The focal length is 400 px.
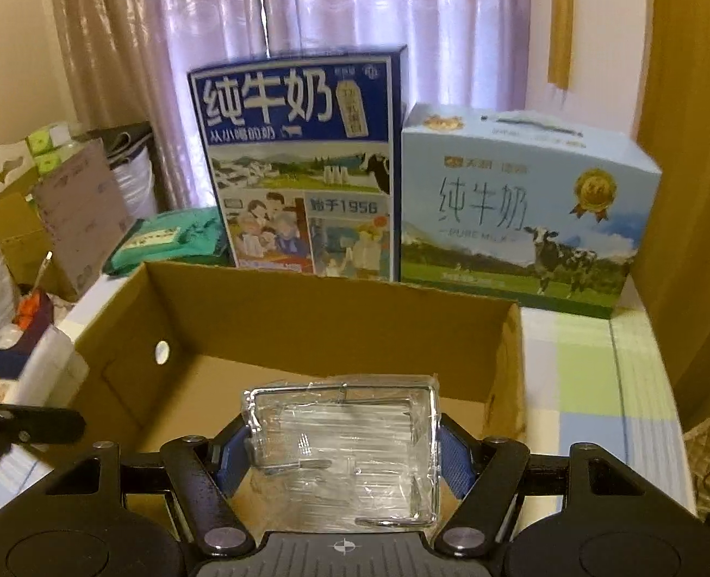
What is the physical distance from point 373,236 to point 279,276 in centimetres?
17.0

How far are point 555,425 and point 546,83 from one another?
0.865 m

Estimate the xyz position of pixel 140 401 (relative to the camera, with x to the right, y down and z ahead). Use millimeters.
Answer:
(-214, 109, 355)

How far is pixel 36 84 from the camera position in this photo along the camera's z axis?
4.124 feet

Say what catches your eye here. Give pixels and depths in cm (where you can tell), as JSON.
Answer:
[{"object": "clear packet", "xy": [345, 458]}, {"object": "cardboard box", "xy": [323, 322], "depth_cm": 34.6}]

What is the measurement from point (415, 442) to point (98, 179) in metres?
1.396

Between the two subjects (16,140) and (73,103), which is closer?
(16,140)

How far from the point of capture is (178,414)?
373mm

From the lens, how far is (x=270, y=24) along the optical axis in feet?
3.700

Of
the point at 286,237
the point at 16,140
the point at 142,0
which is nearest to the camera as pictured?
the point at 286,237

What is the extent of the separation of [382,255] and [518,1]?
104.6cm

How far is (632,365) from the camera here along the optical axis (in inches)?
15.08

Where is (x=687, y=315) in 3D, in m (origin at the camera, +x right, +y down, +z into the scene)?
(0.601, 0.032, 0.551)

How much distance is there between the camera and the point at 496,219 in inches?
16.00

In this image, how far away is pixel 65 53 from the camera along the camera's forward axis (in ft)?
4.065

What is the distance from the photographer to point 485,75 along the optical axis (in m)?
1.115

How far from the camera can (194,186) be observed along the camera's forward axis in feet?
5.127

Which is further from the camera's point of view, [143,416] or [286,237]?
[286,237]
